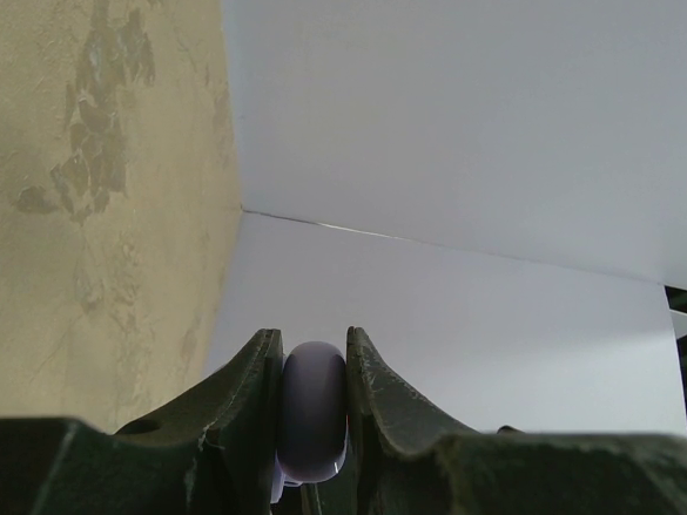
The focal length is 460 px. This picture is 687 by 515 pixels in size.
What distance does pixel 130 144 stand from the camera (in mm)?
318

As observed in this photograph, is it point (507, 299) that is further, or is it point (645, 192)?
point (507, 299)

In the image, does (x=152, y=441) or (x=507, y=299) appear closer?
(x=152, y=441)

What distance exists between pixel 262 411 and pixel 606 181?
772mm

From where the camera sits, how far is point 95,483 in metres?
0.037

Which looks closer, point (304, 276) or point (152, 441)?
point (152, 441)

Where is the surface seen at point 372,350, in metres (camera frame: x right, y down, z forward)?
(0.008, 0.024, 0.120)

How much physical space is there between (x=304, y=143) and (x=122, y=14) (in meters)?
0.448

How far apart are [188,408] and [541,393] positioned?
2.942ft

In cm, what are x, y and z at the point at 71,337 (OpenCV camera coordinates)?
(-16.9, 4.9, 27.7)

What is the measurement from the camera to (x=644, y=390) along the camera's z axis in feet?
2.934

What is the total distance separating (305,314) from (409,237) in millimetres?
269

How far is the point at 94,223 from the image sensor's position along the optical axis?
0.283 m

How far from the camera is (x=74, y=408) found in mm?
298

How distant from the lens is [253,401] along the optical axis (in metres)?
0.090

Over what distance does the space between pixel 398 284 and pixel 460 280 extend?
0.430 feet

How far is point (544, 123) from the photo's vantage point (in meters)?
0.628

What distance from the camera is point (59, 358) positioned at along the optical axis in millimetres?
267

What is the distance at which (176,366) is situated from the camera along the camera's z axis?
561 millimetres

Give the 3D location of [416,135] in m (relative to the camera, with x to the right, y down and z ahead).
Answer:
(0.107, -0.180, 0.674)

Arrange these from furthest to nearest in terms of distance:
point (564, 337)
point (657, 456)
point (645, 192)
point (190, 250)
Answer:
point (564, 337) → point (645, 192) → point (190, 250) → point (657, 456)

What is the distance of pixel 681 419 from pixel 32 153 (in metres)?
1.110

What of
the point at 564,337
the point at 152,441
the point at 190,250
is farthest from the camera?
the point at 564,337
